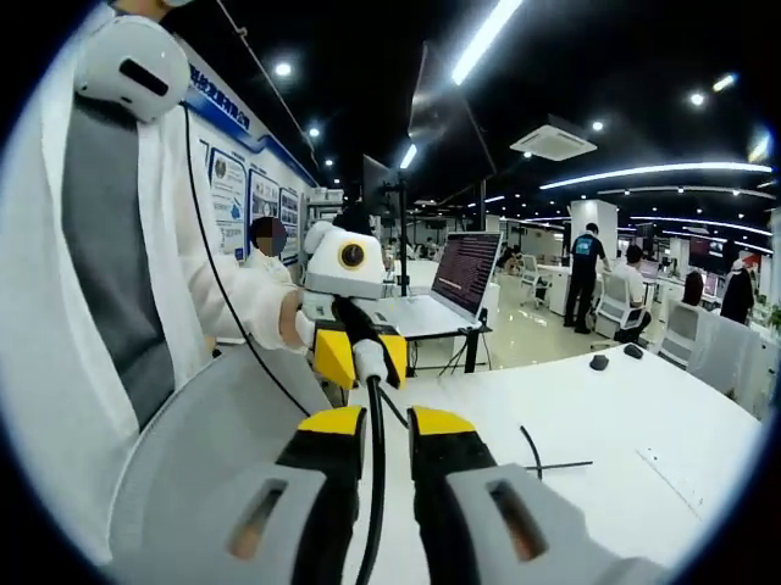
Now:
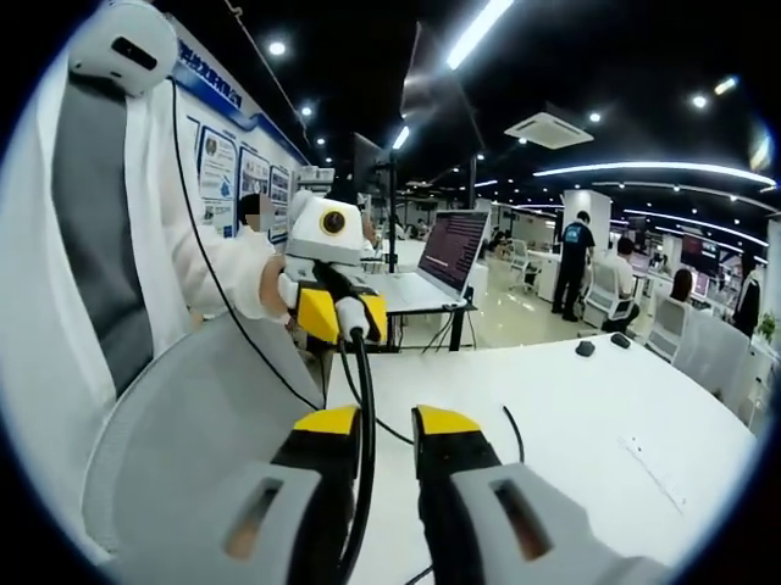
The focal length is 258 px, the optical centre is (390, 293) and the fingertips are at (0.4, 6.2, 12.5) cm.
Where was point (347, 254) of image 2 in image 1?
[366, 287]
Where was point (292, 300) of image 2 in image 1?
[309, 340]
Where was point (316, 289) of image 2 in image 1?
[334, 330]
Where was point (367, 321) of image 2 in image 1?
[386, 366]
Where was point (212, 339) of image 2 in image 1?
[232, 371]
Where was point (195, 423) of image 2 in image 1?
[217, 454]
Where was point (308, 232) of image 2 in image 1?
[326, 266]
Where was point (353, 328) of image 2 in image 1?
[370, 376]
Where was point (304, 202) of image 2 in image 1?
[322, 236]
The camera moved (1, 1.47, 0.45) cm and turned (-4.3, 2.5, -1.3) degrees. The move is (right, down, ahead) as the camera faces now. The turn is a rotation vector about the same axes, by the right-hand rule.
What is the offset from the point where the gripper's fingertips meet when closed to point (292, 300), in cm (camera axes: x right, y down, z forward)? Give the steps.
In image 1: (309, 340)
Lens distortion: too large to triangulate
Estimated depth ≈ 19.7 cm
Right of the camera ≈ -7.9 cm
Down from the camera ≈ 0.6 cm
Offset = (right, down, depth) - fingertips = (-7.9, 0.6, 19.7) - (0.4, 6.2, 12.5) = (-8.3, -5.6, 7.2) cm
Between the fingers? no
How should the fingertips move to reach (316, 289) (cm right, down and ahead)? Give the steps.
In image 1: (334, 330)
Lens distortion: too large to triangulate
Estimated depth ≈ 20.0 cm
Right of the camera ≈ -5.9 cm
Down from the camera ≈ -0.3 cm
Offset = (right, down, depth) - fingertips = (-5.9, -0.3, 20.0) - (0.4, 6.2, 12.5) = (-6.3, -6.5, 7.5) cm
Between the fingers? no
